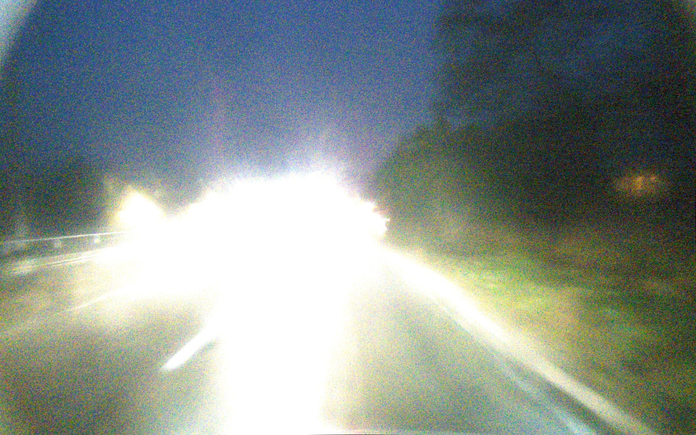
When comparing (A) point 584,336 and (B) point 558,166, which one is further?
(B) point 558,166

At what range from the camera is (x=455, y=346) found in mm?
6686

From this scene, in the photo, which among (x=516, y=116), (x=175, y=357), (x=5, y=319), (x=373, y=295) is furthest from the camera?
(x=516, y=116)

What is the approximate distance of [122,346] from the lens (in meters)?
6.85

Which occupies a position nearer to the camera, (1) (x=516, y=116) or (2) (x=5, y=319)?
(2) (x=5, y=319)

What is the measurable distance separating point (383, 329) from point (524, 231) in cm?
1455

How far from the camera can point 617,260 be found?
1394cm

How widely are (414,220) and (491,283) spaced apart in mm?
31944

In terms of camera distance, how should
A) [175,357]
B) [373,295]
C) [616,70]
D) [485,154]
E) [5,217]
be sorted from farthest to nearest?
[485,154]
[616,70]
[5,217]
[373,295]
[175,357]

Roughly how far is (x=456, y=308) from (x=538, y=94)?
494 inches

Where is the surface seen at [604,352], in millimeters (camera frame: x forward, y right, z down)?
(6006, 2575, 1353)

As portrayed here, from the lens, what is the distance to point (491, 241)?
2388cm

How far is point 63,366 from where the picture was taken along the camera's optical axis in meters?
5.97

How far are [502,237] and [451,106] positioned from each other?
542 centimetres

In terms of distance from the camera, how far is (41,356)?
6.40m

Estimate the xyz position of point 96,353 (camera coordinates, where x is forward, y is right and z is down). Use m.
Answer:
(6.50, -2.85, 1.47)

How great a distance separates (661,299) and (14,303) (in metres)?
10.8

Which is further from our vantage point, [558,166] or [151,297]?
[558,166]

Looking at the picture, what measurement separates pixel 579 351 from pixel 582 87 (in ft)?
58.2

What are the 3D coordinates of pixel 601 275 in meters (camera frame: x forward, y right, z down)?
(11.52, 4.88, 1.15)

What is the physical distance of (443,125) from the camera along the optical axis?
30114 millimetres

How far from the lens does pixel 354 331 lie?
758 cm

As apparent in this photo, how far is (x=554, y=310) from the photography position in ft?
24.4
